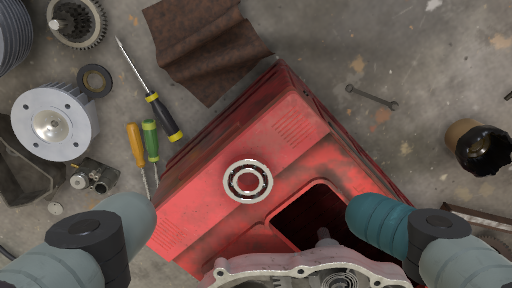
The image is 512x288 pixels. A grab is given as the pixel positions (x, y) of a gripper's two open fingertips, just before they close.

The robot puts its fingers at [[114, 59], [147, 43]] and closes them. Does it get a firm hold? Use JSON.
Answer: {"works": false, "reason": "off_balance"}

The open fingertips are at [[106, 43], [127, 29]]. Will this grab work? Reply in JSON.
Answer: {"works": false, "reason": "off_balance"}

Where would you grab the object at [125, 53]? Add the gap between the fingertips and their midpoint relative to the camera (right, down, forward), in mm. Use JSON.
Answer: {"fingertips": [[138, 94], [159, 83]], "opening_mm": 40, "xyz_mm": [-169, -87, 589]}

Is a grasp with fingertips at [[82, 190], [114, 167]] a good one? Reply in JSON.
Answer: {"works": true}

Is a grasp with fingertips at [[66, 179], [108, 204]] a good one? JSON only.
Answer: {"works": false, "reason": "slips"}

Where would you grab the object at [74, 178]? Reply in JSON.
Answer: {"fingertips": [[85, 156], [108, 195]]}

